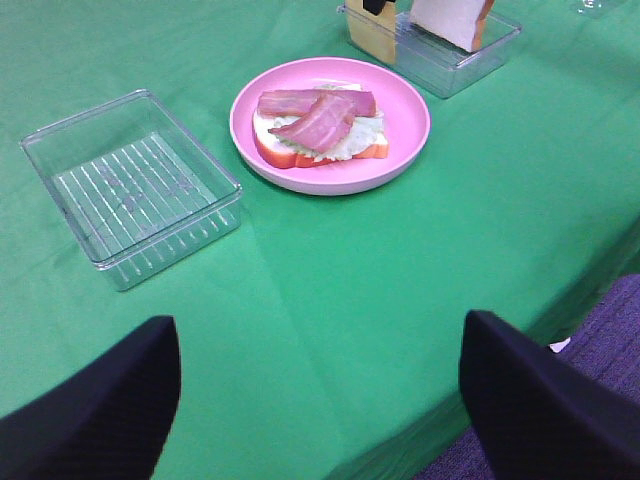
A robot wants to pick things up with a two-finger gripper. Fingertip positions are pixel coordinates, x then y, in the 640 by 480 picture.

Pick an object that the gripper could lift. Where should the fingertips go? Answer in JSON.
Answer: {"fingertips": [[54, 229], [85, 214]]}

